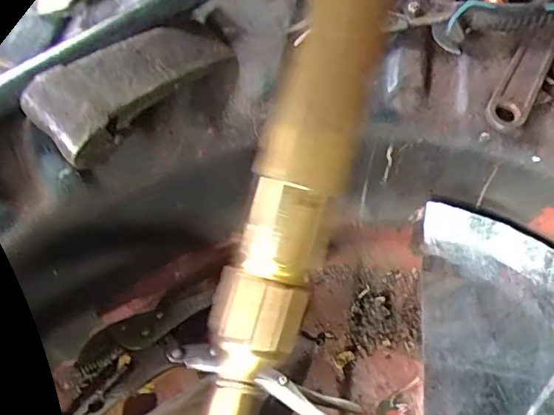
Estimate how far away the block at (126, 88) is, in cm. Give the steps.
Edge pixels: (67, 161), (219, 39)
Actual size ≈ 14.5 cm
Apparent size = √((219 - 67)² + (161 - 39)²) = 195 px
Focal length ≈ 530 px
Distance = focal length · actual size / apparent size = 530 · 14.5 / 195 = 39.4 cm
